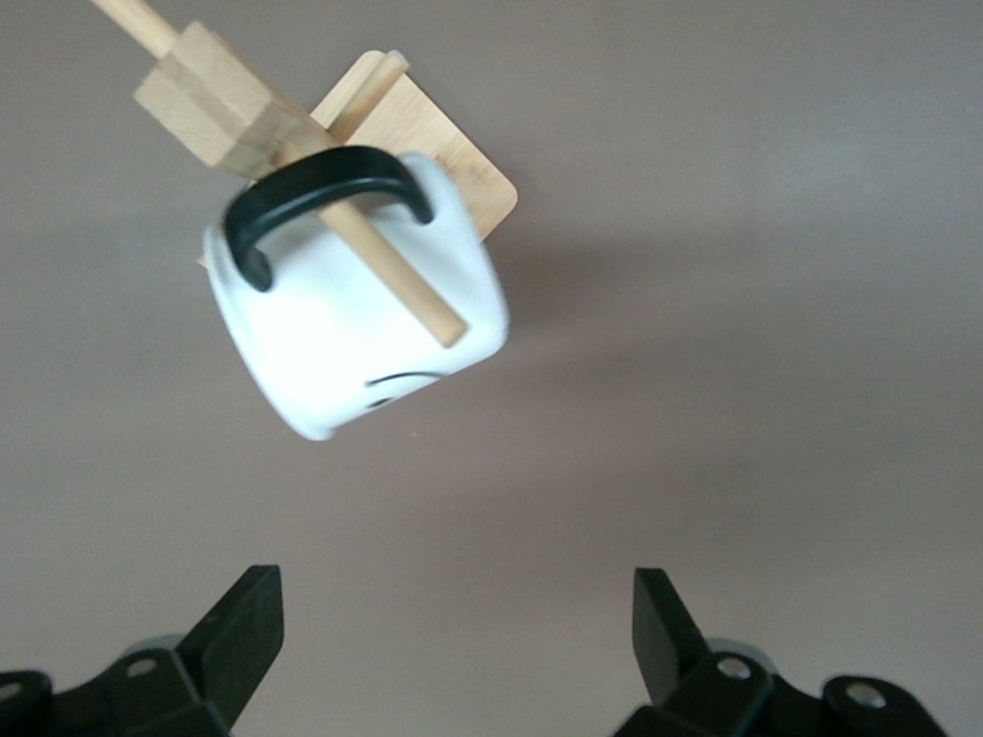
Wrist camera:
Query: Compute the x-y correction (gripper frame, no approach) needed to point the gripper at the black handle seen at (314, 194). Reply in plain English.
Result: Jog 4.2 cm left and 11.3 cm up.
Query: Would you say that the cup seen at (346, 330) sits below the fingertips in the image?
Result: No.
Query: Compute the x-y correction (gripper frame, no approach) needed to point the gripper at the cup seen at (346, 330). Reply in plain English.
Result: Jog 4.1 cm left and 7.4 cm up.
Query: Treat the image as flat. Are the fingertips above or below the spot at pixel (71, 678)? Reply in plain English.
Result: The fingertips appear above the spot at pixel (71, 678) in the image.
